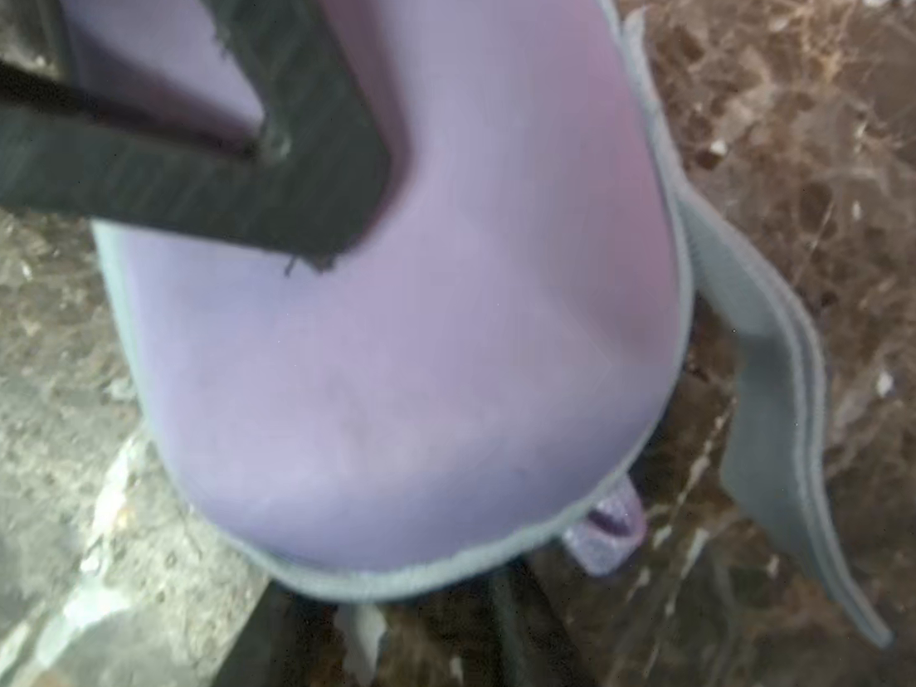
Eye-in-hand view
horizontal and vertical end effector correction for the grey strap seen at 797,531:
right by 71 mm; up by 5 mm
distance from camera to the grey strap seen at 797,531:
99 mm
